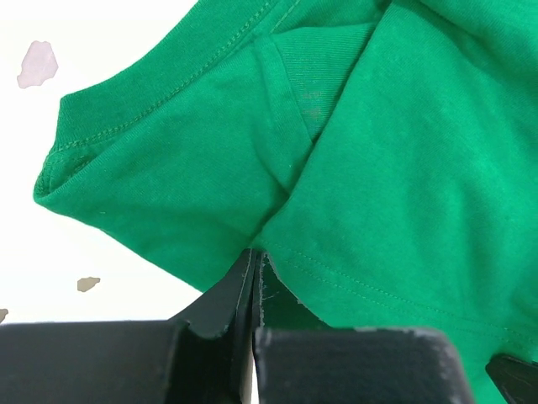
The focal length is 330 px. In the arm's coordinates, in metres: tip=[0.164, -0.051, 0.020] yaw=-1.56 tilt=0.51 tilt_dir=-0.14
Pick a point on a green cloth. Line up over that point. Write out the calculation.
Green cloth: pixel (348, 138)
Where the gripper would land: (255, 251)
Error right in the picture ≈ 0.040 m
Error up in the picture ≈ 0.054 m
Picture right, in the arm's axes = (cos(yaw), sin(yaw)) = (cos(-1.56), sin(-1.56)) = (0.011, -1.000)
Picture up, in the arm's axes = (-sin(yaw), cos(yaw)) = (1.000, 0.011)
Move = error right · picture right + error up · picture up = 0.040 · (0.011, -1.000) + 0.054 · (1.000, 0.011) = (0.054, -0.039) m
Goal = tip + move = (0.164, -0.051) + (0.054, -0.039) = (0.218, -0.090) m
Distance to move = √(0.054² + (-0.039)²) = 0.067 m
Lined up before the move (within 0.02 m)? 0.067 ≥ 0.02, so no
